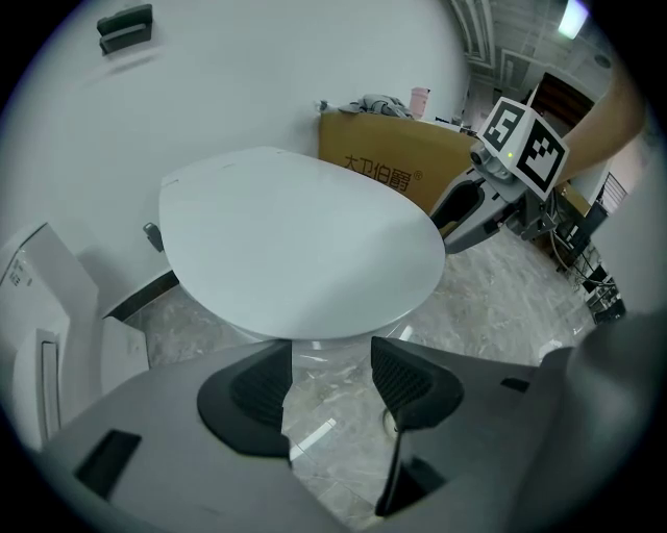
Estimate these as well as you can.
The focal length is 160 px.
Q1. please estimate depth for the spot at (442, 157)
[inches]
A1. 15.8in.

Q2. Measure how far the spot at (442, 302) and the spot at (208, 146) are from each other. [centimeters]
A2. 122.0cm.

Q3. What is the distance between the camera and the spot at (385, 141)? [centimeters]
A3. 50.8cm.

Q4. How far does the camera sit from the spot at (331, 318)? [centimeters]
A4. 9.3cm.

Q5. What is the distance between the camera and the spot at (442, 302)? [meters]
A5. 0.661m.

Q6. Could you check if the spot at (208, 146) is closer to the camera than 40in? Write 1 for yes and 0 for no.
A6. 1

